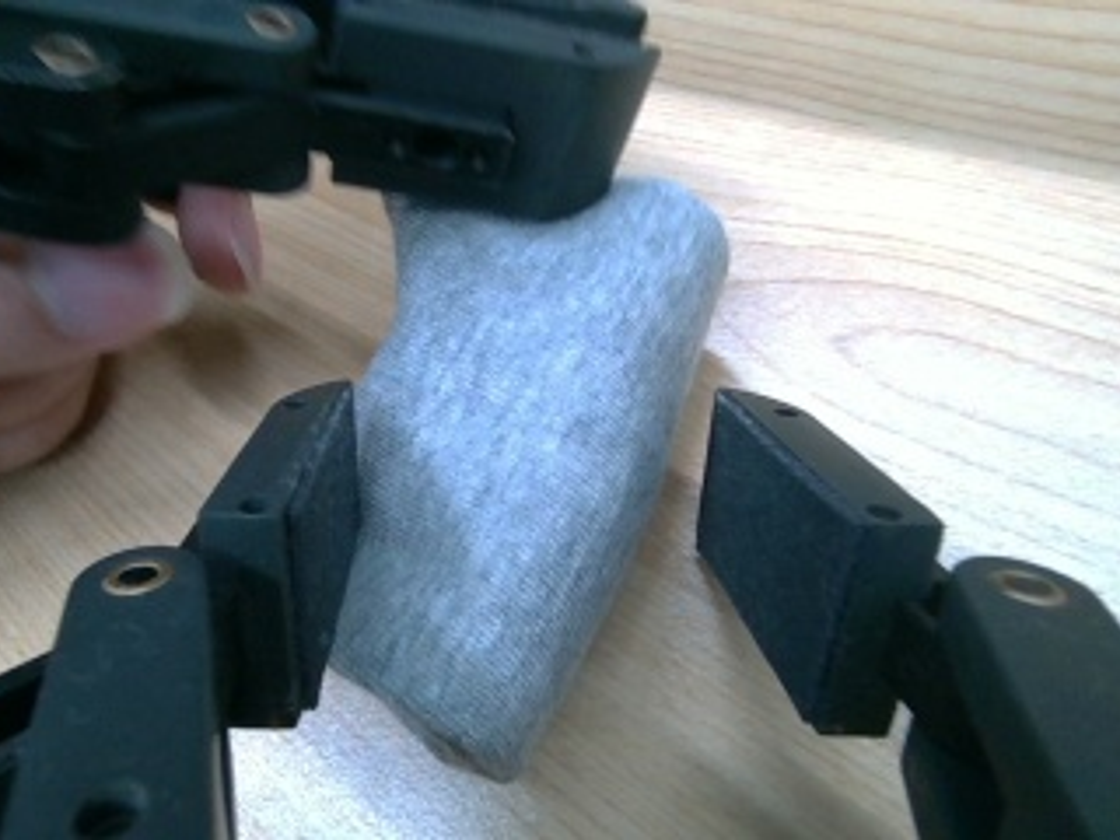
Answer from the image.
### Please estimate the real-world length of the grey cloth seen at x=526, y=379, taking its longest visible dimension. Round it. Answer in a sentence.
My estimate is 3 inches.

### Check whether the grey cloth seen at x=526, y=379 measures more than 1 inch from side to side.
yes

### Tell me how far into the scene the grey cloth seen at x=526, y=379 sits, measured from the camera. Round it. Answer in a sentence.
Its depth is about 4 inches.

